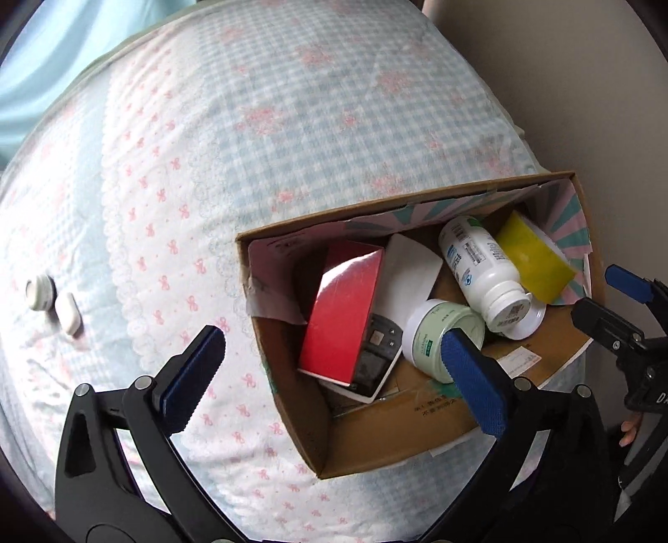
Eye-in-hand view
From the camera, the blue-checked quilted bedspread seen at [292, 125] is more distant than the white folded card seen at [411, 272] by 4.0 cm.
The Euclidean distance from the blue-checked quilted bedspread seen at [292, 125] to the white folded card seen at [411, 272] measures 20.4 cm.
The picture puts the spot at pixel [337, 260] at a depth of 18.8 cm.
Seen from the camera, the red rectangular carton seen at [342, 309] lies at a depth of 18.1 cm.
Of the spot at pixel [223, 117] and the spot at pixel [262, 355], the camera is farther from the spot at pixel [223, 117].
